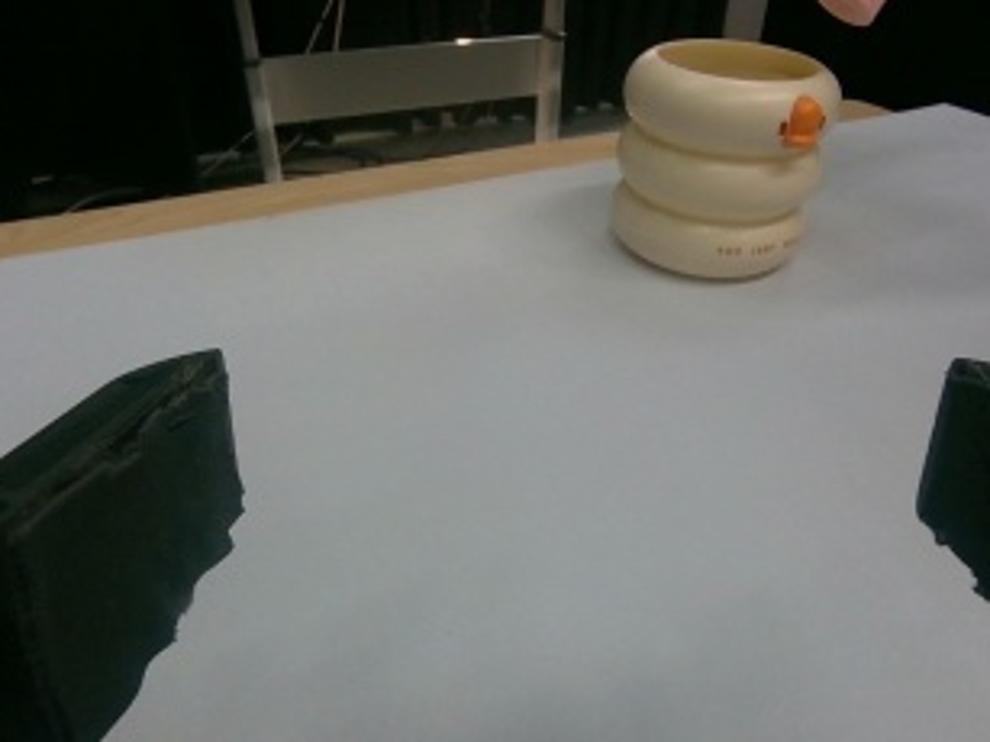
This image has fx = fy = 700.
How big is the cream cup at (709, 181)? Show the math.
Physical size ≈ 12.9 cm
Opposite edges: (686, 276), (744, 44)
Size in pixels = √((744 − 686)² + (276 − 44)²) = 239 px
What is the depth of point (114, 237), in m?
0.42
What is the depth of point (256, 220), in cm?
40.2
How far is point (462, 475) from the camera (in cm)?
24.7
